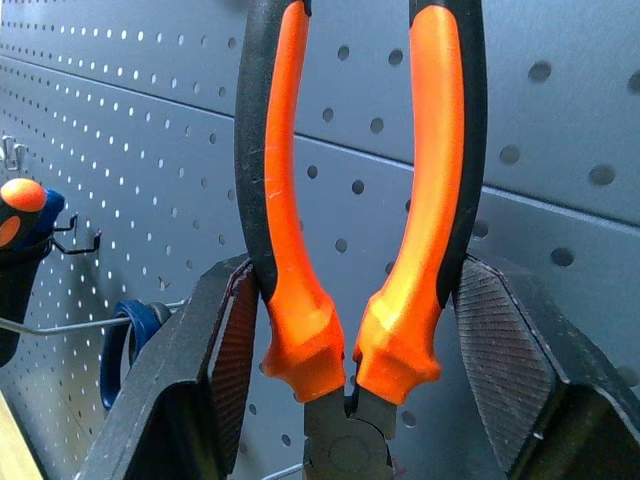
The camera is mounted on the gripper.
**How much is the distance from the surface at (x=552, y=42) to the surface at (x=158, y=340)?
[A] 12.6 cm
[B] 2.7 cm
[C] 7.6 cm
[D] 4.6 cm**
A

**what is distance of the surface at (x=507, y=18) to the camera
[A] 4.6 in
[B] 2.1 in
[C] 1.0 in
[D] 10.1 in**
A

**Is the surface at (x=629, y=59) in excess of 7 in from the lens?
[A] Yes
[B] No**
B

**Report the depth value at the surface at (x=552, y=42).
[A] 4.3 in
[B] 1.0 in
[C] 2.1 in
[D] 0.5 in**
A

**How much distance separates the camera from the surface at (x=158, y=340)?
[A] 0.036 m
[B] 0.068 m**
B

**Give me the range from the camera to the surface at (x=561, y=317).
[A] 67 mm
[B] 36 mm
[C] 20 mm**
A

